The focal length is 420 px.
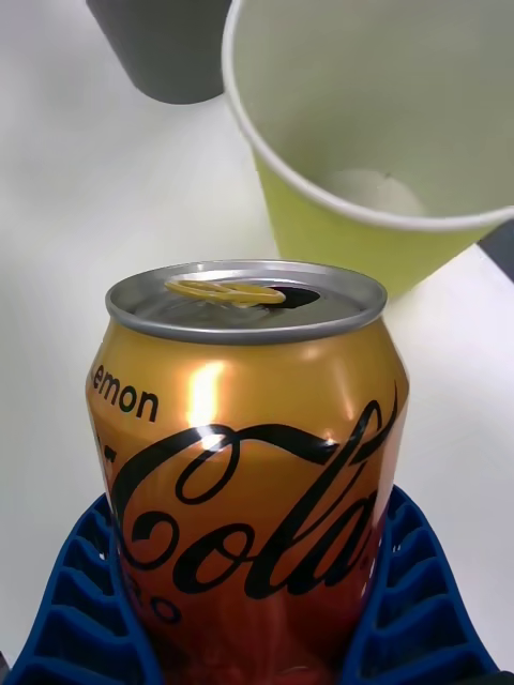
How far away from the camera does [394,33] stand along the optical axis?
0.300 m

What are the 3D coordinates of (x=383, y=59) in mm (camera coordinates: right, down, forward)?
(101, -220, 319)

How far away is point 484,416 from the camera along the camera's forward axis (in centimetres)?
41.3

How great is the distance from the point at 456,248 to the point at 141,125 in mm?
433

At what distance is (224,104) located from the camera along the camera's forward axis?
508mm

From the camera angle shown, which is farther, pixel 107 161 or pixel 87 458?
pixel 107 161

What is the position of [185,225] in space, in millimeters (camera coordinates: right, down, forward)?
(-76, -137, 478)

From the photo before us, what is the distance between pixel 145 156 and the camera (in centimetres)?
50.1

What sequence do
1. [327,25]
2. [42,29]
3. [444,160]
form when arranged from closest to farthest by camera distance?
1. [327,25]
2. [444,160]
3. [42,29]

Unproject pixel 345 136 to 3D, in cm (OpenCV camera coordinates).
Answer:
(8.9, -20.1, 40.2)

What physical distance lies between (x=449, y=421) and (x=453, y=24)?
327mm

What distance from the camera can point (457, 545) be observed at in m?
0.393

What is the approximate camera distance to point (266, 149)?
0.210 m

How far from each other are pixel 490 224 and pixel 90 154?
47.0 centimetres

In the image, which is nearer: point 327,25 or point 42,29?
point 327,25

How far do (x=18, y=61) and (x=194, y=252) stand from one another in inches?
14.26

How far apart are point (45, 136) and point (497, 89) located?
48.3 centimetres

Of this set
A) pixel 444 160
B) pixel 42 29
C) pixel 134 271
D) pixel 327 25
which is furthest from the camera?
pixel 42 29

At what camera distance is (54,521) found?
1.296ft

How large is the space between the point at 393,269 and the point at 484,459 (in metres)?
0.252

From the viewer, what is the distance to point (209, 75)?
46.6cm

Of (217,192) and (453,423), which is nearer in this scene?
(453,423)

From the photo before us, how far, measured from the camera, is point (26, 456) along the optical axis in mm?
410
